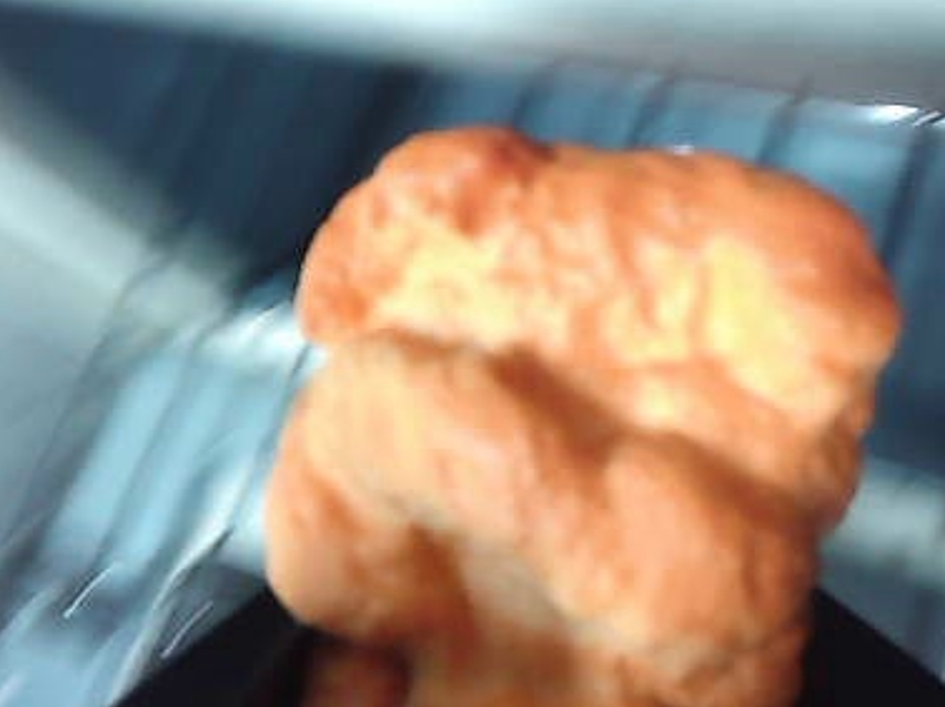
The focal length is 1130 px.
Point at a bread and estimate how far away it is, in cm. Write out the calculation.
Position in the image: (577, 512)
Endpoints: (266, 495), (816, 583)
Size in pixels = sqrt((816 - 266)^2 + (583 - 495)^2) = 557 px
Physical size: about 4.3 cm
Distance = focal length * physical size / size in pixels = 1130 * 4.3 / 557 = 8.7 cm
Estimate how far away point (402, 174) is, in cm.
9.1
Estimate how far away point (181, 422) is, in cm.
29.9
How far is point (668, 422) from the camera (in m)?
0.086
